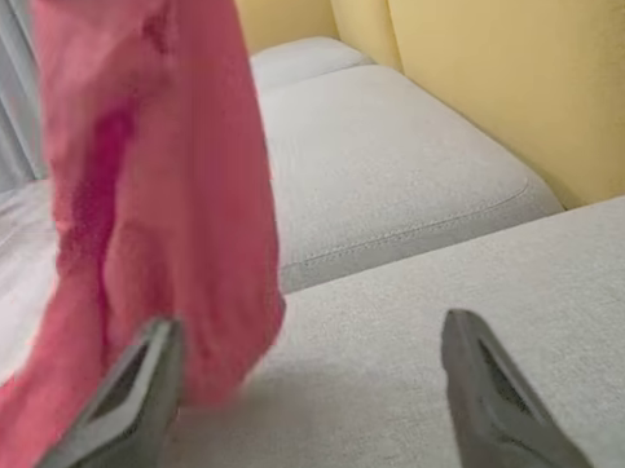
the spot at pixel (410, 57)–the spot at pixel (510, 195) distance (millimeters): 898
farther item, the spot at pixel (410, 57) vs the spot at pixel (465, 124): spot at pixel (410, 57)
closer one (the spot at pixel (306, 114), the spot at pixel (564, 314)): spot at pixel (564, 314)
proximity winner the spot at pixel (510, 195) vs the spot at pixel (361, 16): spot at pixel (510, 195)
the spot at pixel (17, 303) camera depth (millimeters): 1821
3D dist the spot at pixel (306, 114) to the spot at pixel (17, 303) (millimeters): 1165
